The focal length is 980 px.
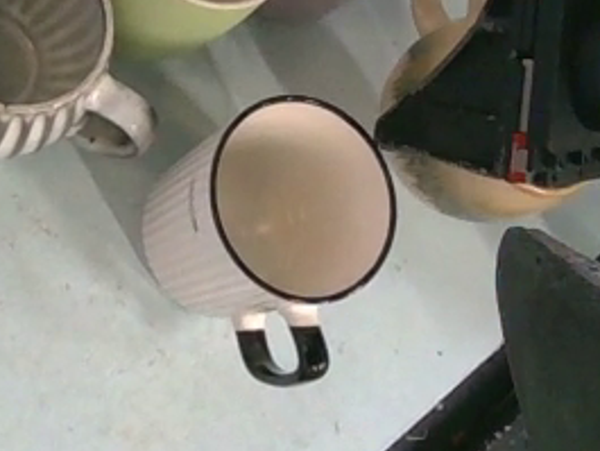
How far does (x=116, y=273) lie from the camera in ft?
1.53

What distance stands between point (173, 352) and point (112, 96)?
0.440 ft

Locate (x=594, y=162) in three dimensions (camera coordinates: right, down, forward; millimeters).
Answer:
(119, -27, 407)

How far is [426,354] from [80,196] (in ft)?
0.68

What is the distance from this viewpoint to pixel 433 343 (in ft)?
1.79

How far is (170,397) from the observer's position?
1.533ft

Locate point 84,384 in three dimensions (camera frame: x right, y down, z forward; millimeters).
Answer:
(-100, 72, 449)

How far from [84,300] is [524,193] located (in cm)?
20.9

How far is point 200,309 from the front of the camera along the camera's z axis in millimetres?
463

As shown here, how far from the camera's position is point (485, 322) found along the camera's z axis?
1.850 ft

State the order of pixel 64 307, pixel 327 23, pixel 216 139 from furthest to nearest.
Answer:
1. pixel 327 23
2. pixel 64 307
3. pixel 216 139

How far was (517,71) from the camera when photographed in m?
0.39

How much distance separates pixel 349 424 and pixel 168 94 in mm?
193

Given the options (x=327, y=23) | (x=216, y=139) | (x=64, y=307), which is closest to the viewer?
(x=216, y=139)

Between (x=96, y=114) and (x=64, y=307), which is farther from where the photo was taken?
(x=64, y=307)

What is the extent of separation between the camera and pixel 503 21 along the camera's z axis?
1.303 feet

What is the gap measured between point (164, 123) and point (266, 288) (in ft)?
0.44

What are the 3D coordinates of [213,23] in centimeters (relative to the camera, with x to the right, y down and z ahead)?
(-3.8, -8.8, 41.5)

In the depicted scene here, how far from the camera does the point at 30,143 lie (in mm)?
408

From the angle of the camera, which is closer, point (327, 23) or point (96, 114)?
point (96, 114)

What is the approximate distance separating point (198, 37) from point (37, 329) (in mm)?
152

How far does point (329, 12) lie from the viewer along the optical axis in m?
0.51
